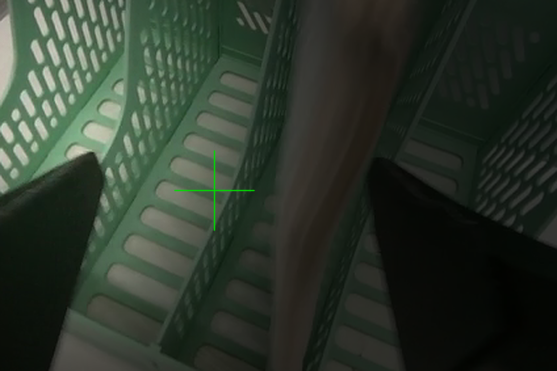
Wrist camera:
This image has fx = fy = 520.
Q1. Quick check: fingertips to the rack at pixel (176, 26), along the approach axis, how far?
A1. 18.1 centimetres

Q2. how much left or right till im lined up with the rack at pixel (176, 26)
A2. left: 4.7 centimetres

